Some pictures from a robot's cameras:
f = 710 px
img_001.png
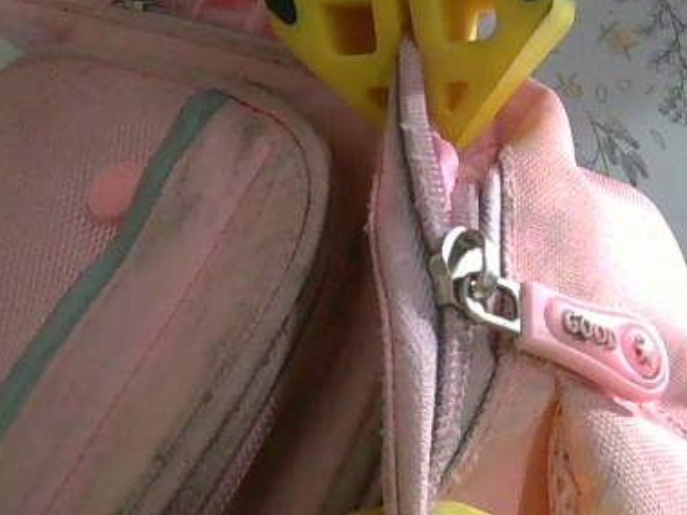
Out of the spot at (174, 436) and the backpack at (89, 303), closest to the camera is the spot at (174, 436).
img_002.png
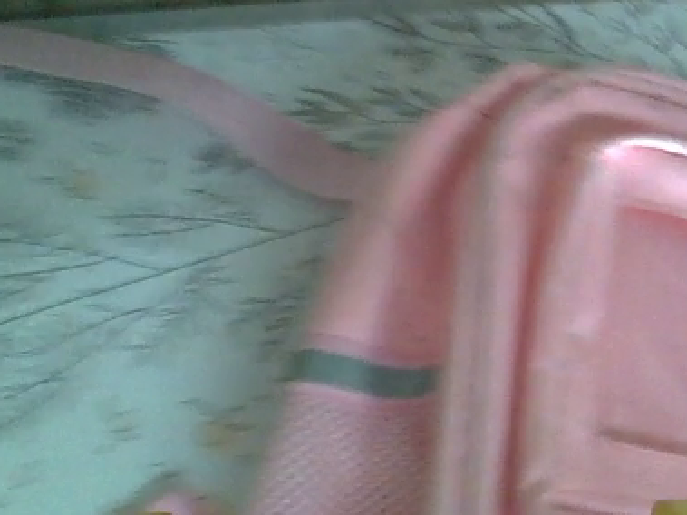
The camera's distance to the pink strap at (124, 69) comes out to 266 mm.
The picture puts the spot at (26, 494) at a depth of 211 mm.
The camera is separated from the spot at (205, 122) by 266 mm.
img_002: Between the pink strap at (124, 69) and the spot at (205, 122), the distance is 35 mm.
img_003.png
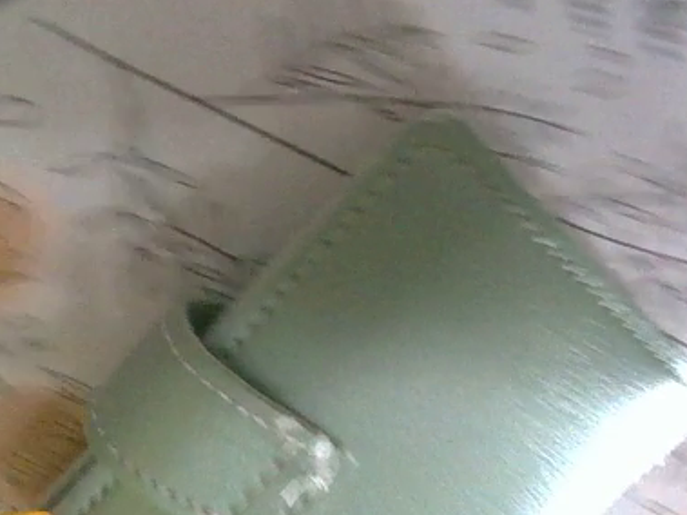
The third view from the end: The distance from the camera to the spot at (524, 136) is 128 mm.
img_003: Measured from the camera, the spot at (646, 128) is 110 mm away.
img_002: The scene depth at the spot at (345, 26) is 296 mm.
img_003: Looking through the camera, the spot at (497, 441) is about 109 mm away.
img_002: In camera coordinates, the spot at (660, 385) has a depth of 210 mm.
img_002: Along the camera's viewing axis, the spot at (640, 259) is 225 mm out.
